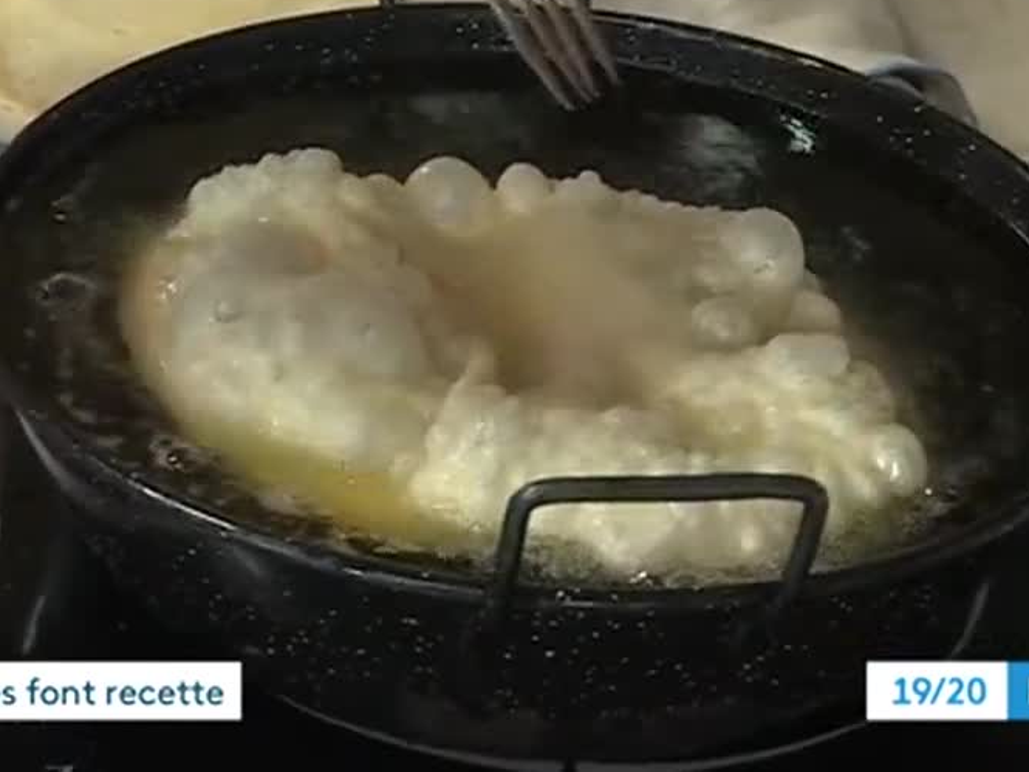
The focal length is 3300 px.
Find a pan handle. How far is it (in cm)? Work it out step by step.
Pixel: (658, 494)
Edges: (499, 536), (830, 505)
Size in pixels = sqrt((830 - 499)^2 + (536 - 505)^2) = 332 px
True size ≈ 8.4 cm
Depth = focal length * true size / size in pixels = 3300 * 8.4 / 332 = 83.5 cm
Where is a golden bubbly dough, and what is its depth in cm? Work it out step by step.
Pixel: (512, 353)
Edges: (127, 291), (918, 437)
Size in pixels = sqrt((918 - 127)^2 + (437 - 291)^2) = 804 px
True size ≈ 23.7 cm
Depth = focal length * true size / size in pixels = 3300 * 23.7 / 804 = 97.3 cm
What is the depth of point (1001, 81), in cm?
129.2
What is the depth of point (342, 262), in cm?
100.1
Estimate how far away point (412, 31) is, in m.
1.136
